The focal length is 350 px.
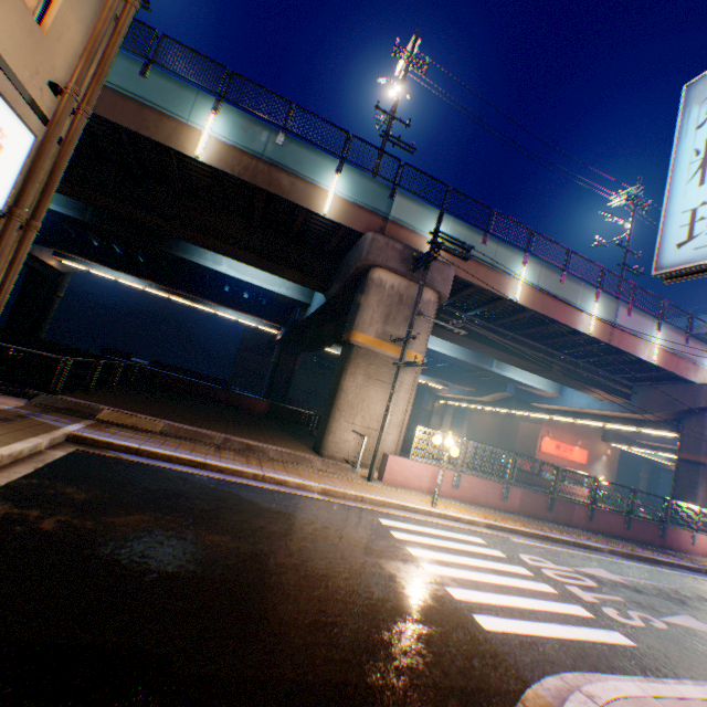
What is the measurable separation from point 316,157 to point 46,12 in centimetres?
953

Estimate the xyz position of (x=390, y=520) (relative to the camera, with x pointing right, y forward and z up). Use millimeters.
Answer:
(937, 8953, -4239)

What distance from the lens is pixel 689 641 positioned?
679 centimetres

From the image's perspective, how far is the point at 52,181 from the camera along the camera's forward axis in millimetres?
6781

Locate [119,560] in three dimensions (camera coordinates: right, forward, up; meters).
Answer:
(-2.76, 4.18, -2.45)

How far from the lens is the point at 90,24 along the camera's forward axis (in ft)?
22.4

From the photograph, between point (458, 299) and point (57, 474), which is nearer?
point (57, 474)

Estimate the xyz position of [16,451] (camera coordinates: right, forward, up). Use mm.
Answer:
(-5676, 5945, -1644)

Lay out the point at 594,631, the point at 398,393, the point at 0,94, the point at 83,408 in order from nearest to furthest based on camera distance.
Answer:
the point at 0,94 → the point at 594,631 → the point at 83,408 → the point at 398,393

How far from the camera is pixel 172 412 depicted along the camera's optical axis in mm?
13305

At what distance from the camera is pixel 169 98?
1279cm

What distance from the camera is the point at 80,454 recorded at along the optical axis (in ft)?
23.8

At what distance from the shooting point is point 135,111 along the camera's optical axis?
1245 cm

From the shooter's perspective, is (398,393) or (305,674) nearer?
(305,674)

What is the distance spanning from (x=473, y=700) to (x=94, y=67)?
39.9ft

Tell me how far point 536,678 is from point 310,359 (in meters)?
52.3

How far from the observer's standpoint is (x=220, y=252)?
17922 millimetres

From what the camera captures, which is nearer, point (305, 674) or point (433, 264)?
point (305, 674)

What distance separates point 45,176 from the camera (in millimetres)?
7020

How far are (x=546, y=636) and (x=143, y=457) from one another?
8480 mm

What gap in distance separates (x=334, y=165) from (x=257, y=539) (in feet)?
46.1

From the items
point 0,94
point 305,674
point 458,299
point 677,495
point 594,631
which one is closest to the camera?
point 305,674

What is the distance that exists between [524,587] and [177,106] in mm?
17796
